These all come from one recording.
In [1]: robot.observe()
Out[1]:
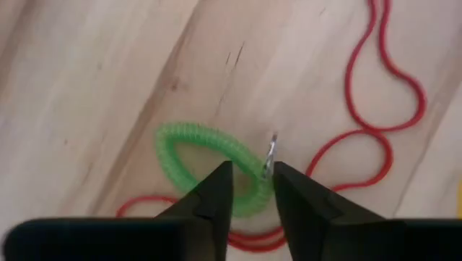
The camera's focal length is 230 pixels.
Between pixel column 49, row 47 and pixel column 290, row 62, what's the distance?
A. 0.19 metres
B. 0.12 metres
B. 0.12 metres
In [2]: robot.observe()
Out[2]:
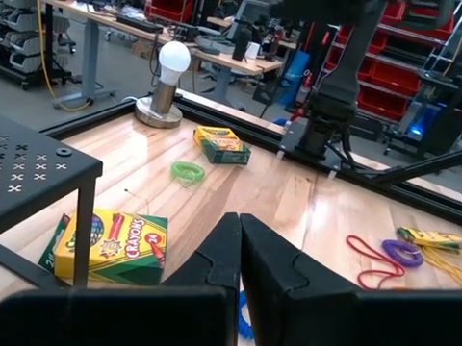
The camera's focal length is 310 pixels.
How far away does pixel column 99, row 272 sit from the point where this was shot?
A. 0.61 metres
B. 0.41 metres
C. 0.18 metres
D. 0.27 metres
D. 0.27 metres
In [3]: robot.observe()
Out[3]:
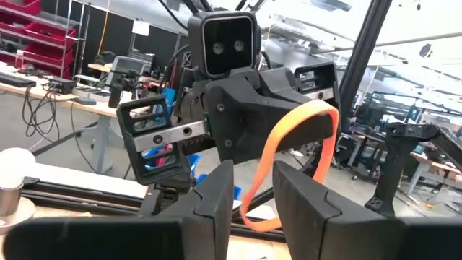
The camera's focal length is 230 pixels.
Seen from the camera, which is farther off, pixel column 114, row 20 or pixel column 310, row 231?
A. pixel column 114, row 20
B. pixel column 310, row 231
A. pixel column 114, row 20
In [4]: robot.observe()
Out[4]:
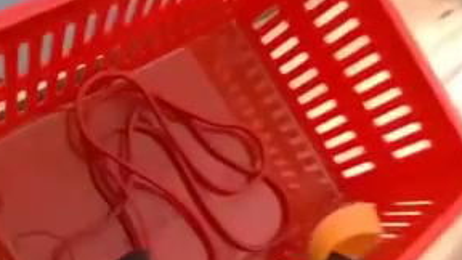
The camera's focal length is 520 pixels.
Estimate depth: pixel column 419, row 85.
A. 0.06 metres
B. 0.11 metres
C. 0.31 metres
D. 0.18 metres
D. 0.18 metres
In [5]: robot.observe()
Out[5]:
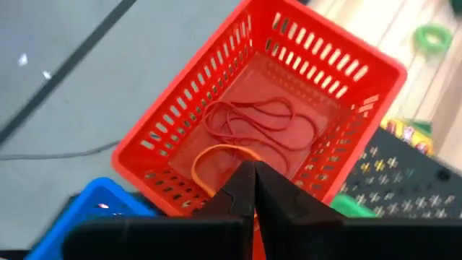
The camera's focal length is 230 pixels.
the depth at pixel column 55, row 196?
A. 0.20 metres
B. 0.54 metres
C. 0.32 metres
C. 0.32 metres
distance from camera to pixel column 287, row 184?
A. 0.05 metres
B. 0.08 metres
B. 0.08 metres
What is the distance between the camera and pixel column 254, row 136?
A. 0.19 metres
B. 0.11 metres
A. 0.19 metres
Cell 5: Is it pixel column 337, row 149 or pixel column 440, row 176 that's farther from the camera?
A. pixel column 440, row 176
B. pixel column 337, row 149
A. pixel column 440, row 176
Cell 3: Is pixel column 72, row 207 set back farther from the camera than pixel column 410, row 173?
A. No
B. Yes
A. No
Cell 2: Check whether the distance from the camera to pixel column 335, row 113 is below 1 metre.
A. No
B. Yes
B. Yes
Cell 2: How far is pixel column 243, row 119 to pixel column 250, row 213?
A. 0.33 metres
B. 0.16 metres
A. 0.33 metres
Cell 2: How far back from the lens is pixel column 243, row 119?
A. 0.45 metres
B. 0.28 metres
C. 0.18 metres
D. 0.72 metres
D. 0.72 metres
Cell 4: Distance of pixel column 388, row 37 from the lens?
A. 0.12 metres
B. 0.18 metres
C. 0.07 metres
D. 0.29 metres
B. 0.18 metres
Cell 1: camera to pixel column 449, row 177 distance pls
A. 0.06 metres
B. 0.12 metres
B. 0.12 metres
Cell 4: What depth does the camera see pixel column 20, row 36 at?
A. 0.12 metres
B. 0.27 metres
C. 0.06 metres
A. 0.12 metres
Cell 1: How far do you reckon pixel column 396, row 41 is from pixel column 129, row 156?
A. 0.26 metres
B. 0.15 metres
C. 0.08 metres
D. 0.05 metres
B. 0.15 metres
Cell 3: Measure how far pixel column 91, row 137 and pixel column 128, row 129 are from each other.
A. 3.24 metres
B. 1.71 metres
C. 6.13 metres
A. 3.24 metres
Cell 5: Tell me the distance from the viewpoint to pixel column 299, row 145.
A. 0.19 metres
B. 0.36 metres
A. 0.19 metres
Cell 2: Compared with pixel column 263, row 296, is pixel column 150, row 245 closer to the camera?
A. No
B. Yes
A. No
